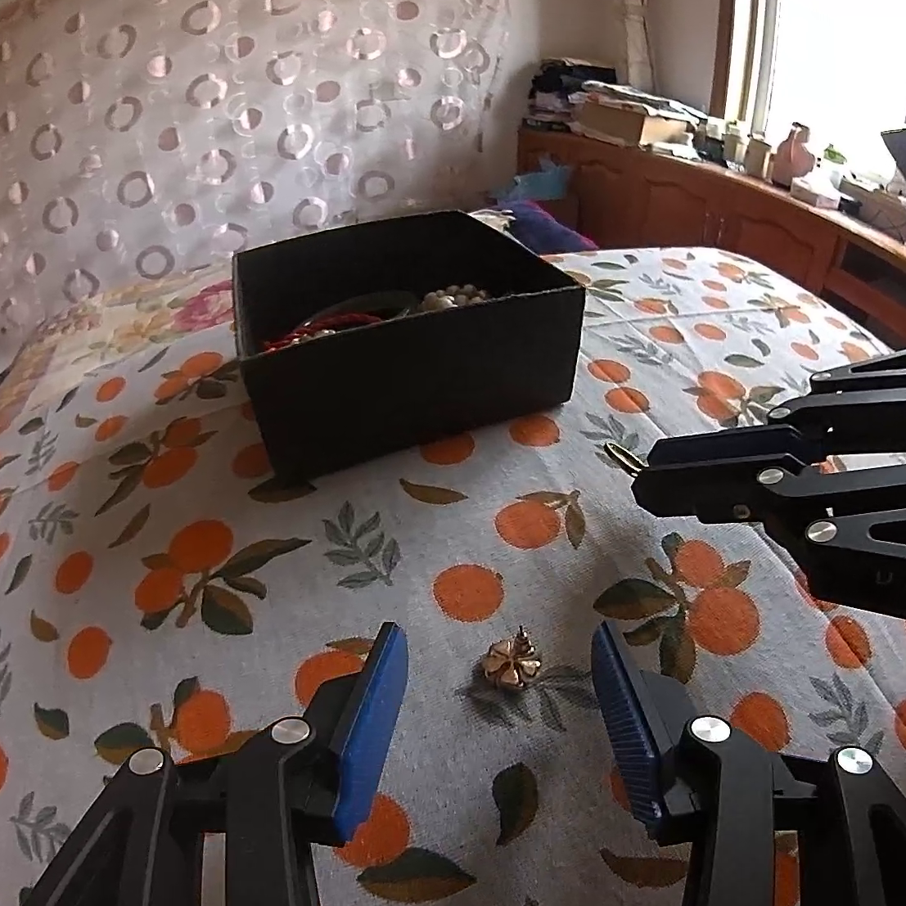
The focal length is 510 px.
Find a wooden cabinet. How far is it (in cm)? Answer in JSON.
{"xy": [748, 206], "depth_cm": 110.8}
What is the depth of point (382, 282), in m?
0.252
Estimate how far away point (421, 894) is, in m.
0.092
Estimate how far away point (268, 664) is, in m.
0.131
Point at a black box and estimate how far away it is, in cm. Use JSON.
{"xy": [412, 378], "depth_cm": 16.9}
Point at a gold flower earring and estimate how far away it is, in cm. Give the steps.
Location: (511, 674)
Endpoints: (487, 679), (535, 649)
Apparent span = √((535 - 487)² + (679 - 649)²) = 57 px
Physical span ≈ 1.5 cm
Distance = focal length · physical span / apparent span = 510 · 1.5 / 57 = 13.4 cm
